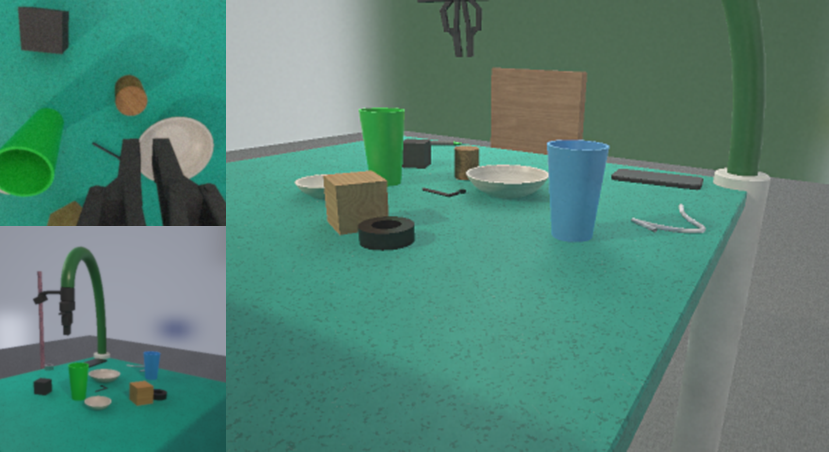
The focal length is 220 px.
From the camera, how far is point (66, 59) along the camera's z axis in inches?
12.07

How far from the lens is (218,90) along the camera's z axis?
12.96 inches

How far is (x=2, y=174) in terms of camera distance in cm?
26.3

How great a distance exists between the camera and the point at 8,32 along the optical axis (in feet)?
0.95

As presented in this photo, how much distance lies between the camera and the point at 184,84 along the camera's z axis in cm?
32.4

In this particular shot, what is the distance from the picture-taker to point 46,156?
240 millimetres

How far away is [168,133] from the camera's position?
35.8 centimetres

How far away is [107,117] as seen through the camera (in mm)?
348

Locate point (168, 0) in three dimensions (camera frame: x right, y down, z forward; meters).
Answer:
(0.072, -0.145, 0.273)

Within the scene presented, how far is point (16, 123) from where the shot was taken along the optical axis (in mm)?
349
